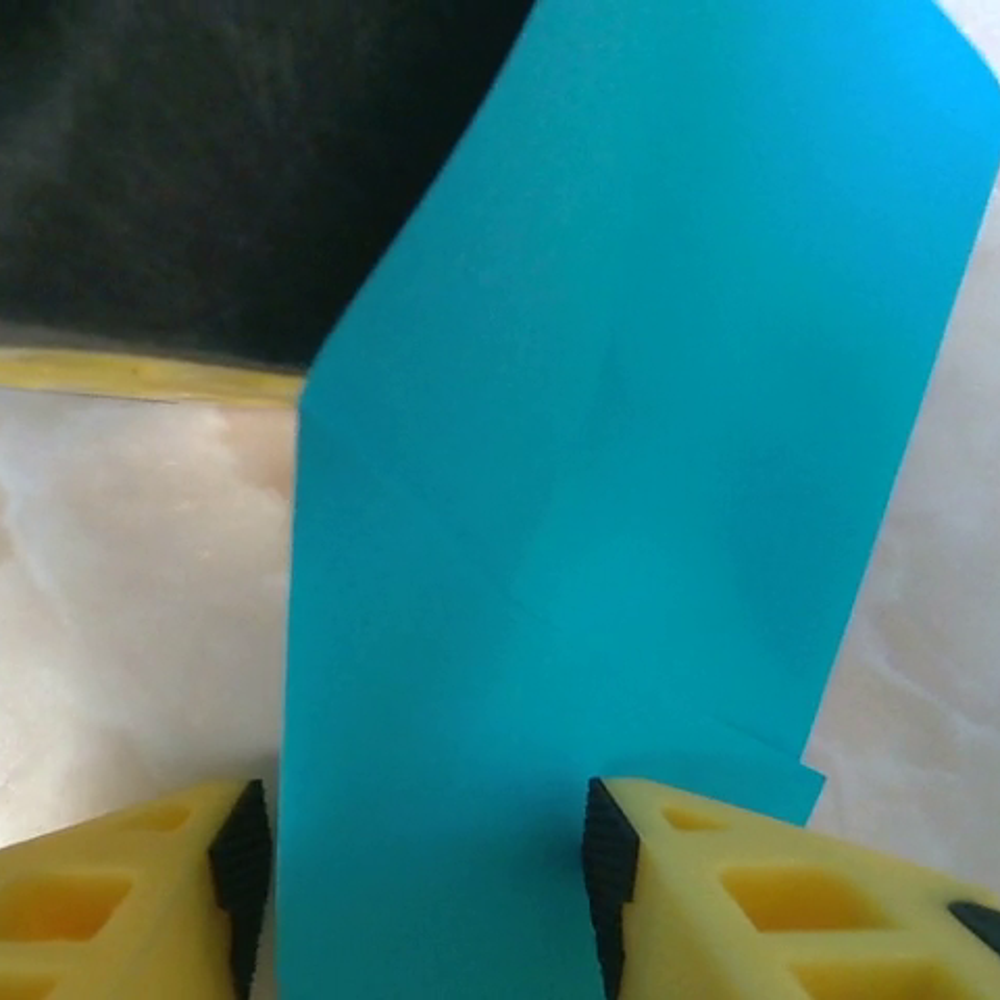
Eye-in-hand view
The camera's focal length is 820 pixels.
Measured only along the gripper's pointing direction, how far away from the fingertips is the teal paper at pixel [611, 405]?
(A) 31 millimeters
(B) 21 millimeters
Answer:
A
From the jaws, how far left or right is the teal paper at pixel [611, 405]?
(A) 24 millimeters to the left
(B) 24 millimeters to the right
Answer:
B
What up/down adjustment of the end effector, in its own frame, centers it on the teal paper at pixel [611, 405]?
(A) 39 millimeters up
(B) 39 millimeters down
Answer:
A
